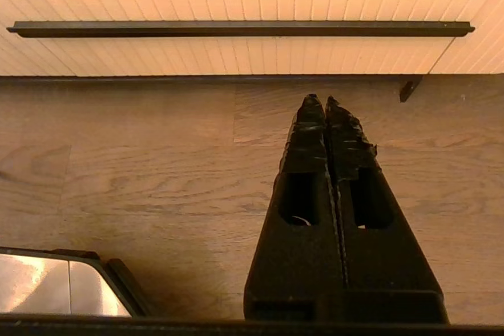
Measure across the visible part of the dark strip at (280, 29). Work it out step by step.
Actual span ≈ 59.6 cm
Edge pixels: (7, 29), (475, 29)
Span in pixels = 475 - 7 = 468 px
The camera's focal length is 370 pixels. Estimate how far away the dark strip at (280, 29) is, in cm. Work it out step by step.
Distance from the camera = focal length × actual span / span in pixels = 370 × 59.6 / 468 = 47.1 cm
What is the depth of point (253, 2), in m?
0.437
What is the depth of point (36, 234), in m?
0.646
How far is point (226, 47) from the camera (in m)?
0.529
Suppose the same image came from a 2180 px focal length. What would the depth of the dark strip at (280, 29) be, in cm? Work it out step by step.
Distance from the camera = focal length × actual span / span in pixels = 2180 × 59.6 / 468 = 277.6 cm
